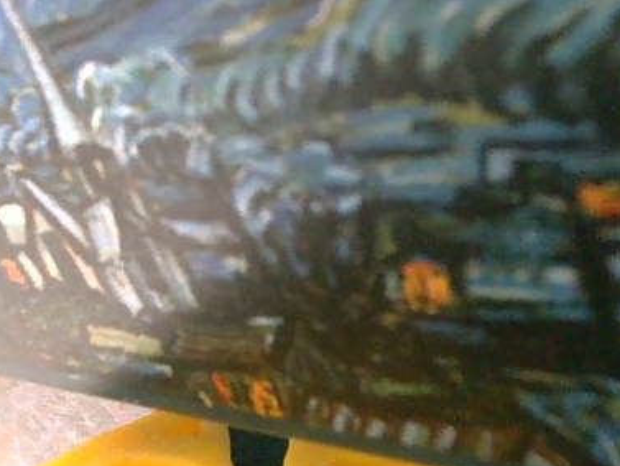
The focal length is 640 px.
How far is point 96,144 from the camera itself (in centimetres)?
4.9

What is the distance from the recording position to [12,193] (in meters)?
0.06

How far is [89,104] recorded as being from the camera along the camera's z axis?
47mm

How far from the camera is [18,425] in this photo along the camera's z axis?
0.28 meters

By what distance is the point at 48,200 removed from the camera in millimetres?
54

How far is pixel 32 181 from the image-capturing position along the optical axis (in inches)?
2.11

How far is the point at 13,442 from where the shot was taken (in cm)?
29.5

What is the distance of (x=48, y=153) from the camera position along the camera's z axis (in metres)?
0.05

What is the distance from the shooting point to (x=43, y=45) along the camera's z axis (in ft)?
0.15
